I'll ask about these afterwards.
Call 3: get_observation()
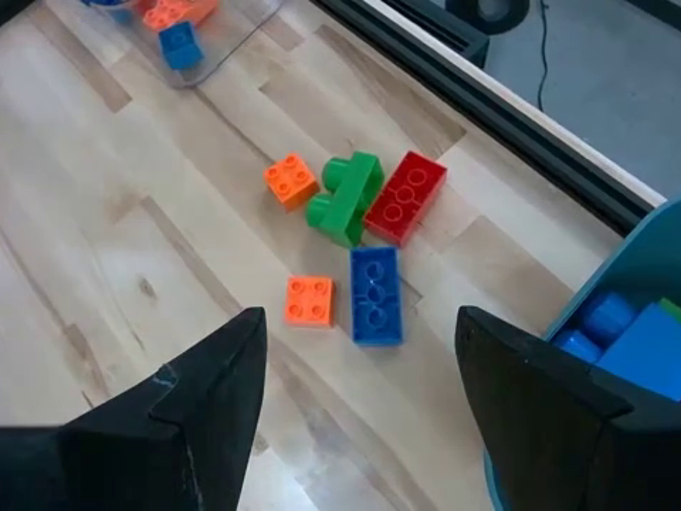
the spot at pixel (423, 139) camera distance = 37 cm
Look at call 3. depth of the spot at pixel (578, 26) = 136 cm
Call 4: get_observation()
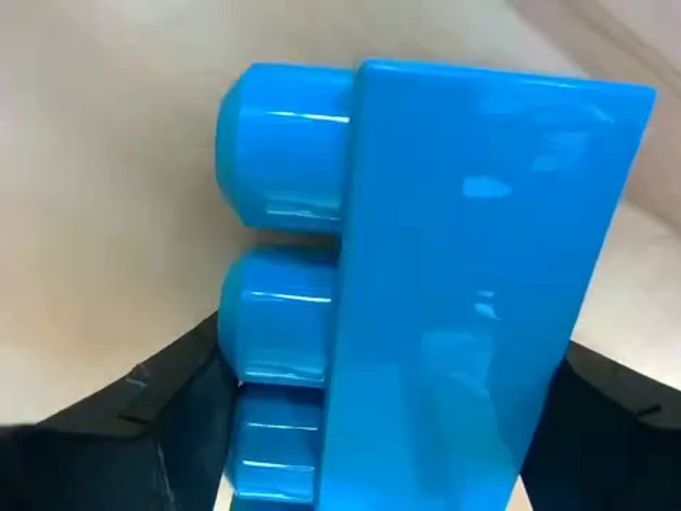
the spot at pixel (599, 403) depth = 7 cm
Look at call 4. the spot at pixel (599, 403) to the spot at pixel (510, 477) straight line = 3 cm
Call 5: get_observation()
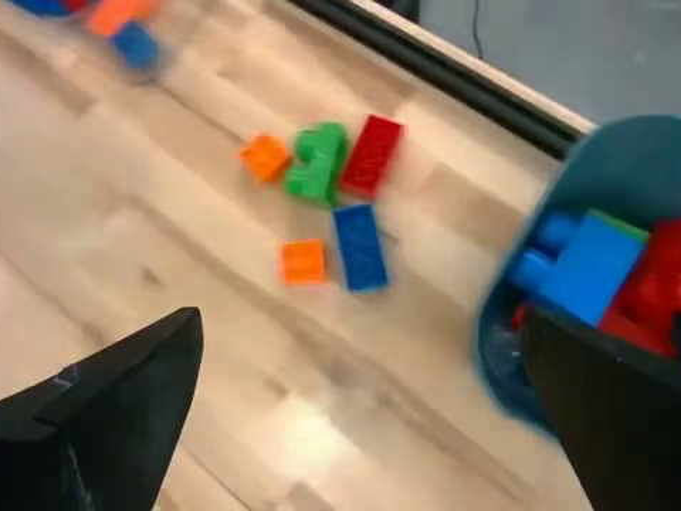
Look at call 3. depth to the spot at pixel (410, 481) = 29 cm
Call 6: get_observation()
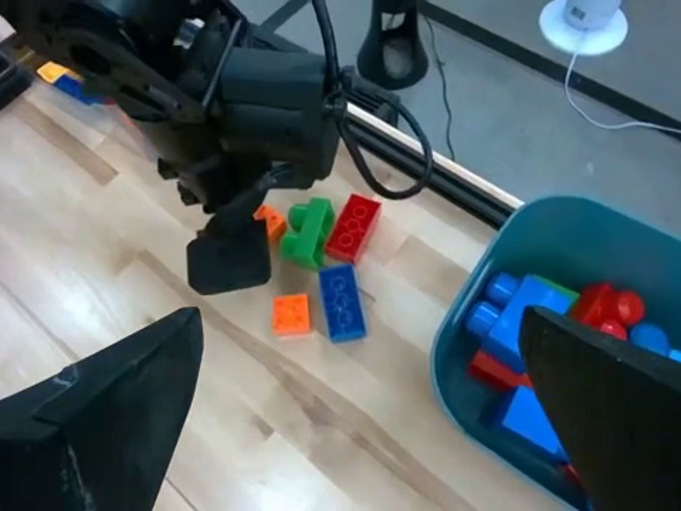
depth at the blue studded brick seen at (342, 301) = 41 cm
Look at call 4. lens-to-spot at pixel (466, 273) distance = 7 cm
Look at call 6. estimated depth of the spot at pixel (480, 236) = 45 cm
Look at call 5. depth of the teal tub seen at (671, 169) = 28 cm
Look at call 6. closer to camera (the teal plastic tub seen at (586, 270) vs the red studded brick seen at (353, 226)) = the teal plastic tub
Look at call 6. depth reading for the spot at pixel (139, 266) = 46 cm
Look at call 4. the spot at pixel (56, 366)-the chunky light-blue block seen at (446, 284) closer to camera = the chunky light-blue block seen at (446, 284)
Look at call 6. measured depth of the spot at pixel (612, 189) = 139 cm
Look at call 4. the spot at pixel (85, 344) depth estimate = 13 cm
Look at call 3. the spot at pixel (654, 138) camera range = 122 cm
